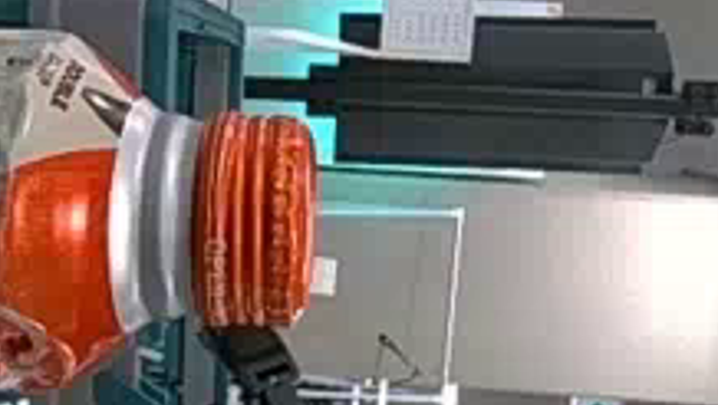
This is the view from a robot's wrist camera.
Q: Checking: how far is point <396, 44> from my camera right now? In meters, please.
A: about 1.572 meters
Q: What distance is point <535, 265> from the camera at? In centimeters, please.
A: about 243.4 centimeters
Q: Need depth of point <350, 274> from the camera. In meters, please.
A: about 2.405 meters
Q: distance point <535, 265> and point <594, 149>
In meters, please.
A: about 0.813 meters
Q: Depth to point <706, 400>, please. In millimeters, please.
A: about 2542 millimeters
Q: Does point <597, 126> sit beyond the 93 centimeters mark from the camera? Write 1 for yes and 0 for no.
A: 1
